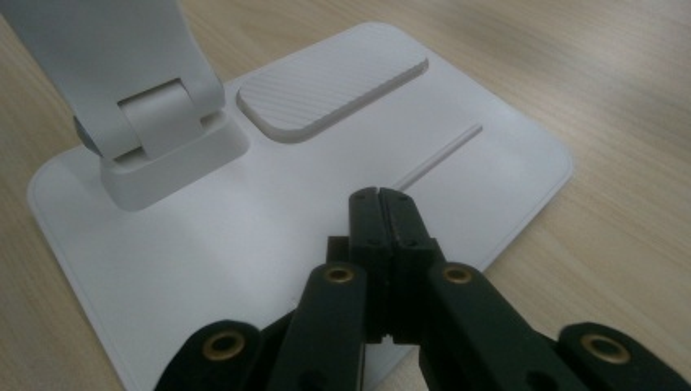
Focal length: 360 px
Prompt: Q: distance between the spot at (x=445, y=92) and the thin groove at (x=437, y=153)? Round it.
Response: Around 4 centimeters, point to point.

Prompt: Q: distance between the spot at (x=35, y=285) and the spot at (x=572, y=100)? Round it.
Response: Around 25 centimeters, point to point.

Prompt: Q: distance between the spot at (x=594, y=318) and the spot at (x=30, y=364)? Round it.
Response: Around 17 centimeters, point to point.

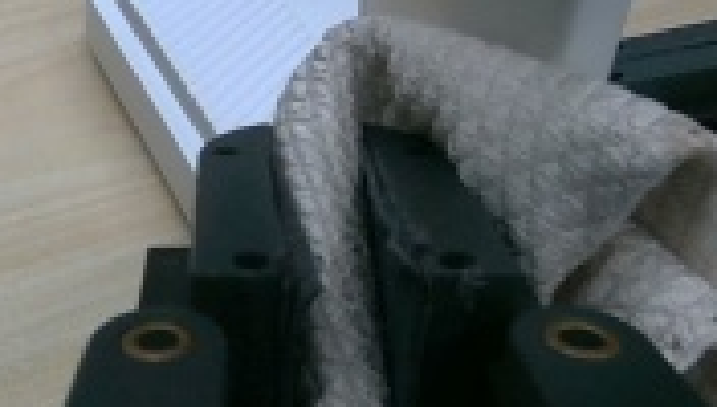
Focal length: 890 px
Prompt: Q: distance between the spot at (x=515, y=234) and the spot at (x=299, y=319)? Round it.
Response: Around 2 centimeters, point to point.

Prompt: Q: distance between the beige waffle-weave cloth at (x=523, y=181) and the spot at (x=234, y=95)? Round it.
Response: Around 11 centimeters, point to point.

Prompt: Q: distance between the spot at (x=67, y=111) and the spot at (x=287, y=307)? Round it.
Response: Around 15 centimeters, point to point.

